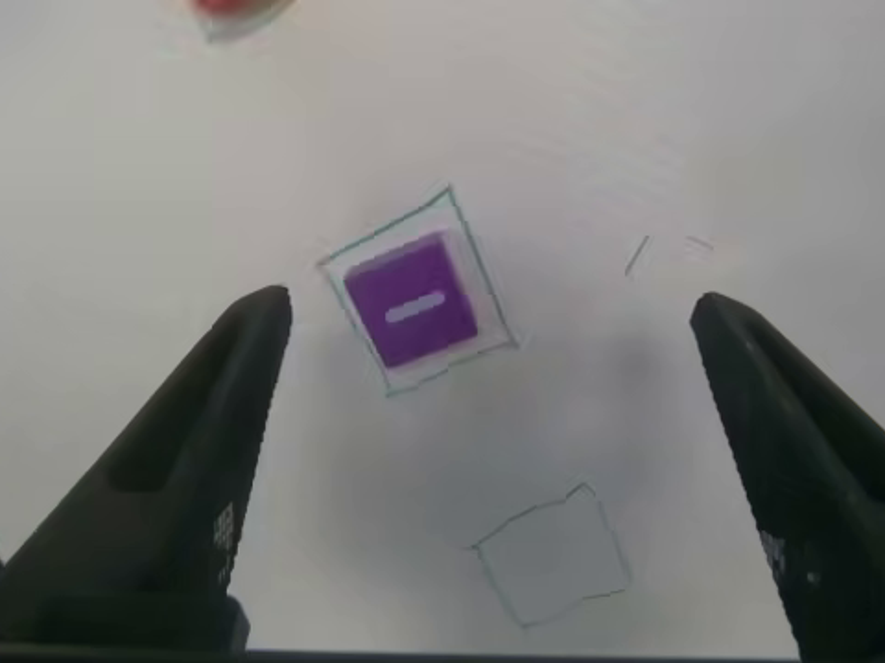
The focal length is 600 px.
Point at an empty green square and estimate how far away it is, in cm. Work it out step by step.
Location: (550, 553)
Endpoints: (494, 588), (612, 531)
Span in the image = √((612 − 494)² + (588 − 531)²) = 131 px
Physical span ≈ 4.9 cm
Depth = focal length × physical span / span in the image = 600 × 4.9 / 131 = 22.4 cm
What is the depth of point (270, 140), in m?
0.168
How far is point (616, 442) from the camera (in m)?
0.202
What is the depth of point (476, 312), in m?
0.186
